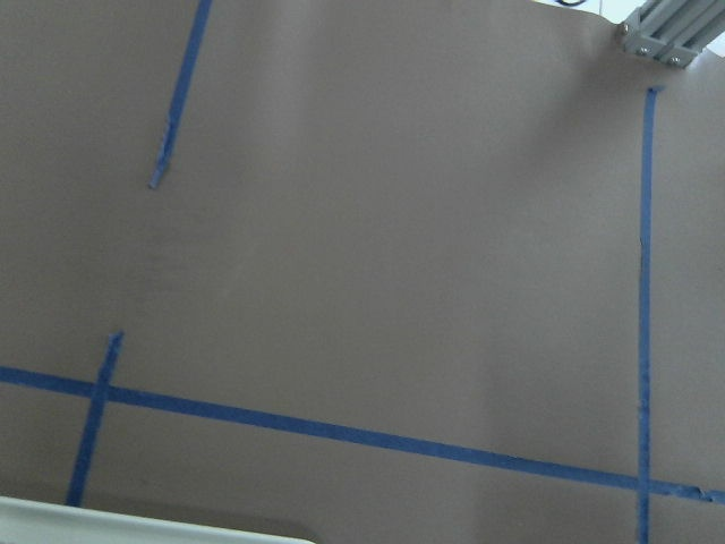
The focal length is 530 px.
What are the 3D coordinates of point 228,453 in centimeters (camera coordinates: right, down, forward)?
(-9.8, 13.1, 38.3)

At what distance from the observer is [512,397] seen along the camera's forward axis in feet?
1.365

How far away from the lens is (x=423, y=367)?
0.415 meters

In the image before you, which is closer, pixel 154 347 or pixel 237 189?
pixel 154 347

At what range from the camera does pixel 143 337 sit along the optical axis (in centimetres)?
39.2

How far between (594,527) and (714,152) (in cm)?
35.8

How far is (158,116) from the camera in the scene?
0.434 metres

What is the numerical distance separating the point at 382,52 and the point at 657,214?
0.288 meters

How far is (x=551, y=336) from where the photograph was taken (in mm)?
433

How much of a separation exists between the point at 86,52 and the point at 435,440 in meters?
0.429

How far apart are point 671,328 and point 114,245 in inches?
18.08

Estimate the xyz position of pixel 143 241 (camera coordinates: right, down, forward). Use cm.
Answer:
(-17.1, -2.5, 41.0)

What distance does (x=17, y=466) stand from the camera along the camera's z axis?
0.357 metres

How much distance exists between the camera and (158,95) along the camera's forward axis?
43.8cm

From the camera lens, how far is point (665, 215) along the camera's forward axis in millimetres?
473

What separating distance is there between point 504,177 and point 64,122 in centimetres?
37.1

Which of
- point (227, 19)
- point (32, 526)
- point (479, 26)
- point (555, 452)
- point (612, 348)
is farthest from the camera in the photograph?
point (479, 26)

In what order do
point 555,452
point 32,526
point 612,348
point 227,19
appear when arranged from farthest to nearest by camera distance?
point 227,19
point 612,348
point 555,452
point 32,526

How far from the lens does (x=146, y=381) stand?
0.385 m

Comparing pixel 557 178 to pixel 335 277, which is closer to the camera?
pixel 335 277

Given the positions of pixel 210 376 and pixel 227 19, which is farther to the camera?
pixel 227 19

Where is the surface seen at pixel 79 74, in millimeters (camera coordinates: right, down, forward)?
(-236, -167, 437)

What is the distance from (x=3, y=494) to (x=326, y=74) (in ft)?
1.321
